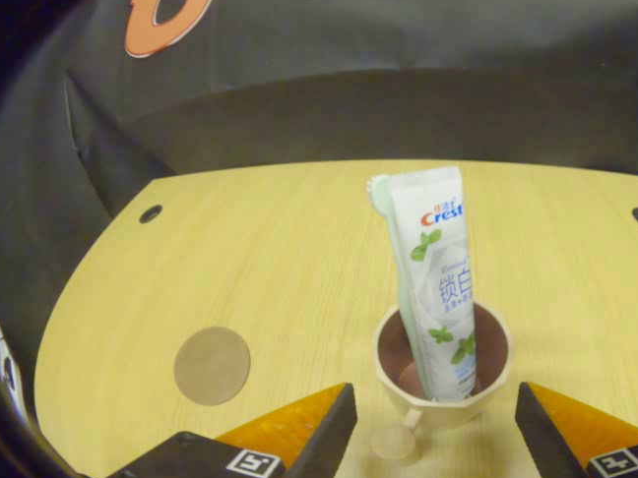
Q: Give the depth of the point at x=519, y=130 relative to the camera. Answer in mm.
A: about 372 mm
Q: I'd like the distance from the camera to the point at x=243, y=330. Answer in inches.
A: about 12.0 in
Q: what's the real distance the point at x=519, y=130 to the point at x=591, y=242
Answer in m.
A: about 0.222 m
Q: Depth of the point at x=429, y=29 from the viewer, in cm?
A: about 32.4 cm
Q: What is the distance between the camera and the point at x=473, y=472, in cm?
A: about 14.7 cm
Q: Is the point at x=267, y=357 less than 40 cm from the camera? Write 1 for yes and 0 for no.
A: 1
